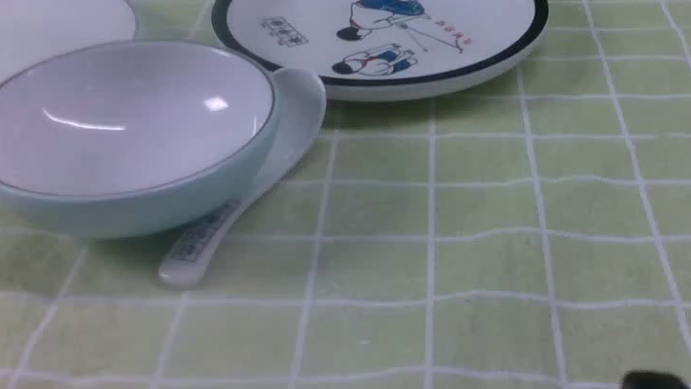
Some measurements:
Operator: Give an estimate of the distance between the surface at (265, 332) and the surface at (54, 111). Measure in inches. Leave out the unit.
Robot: 6.1
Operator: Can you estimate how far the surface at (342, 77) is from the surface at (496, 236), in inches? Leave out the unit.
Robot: 4.8
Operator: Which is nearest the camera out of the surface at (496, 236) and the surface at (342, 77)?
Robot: surface at (496, 236)
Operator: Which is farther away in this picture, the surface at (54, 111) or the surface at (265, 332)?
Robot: surface at (54, 111)
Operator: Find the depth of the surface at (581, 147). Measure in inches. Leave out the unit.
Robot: 16.1
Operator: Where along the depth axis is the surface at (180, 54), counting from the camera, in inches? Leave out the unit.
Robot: 16.5
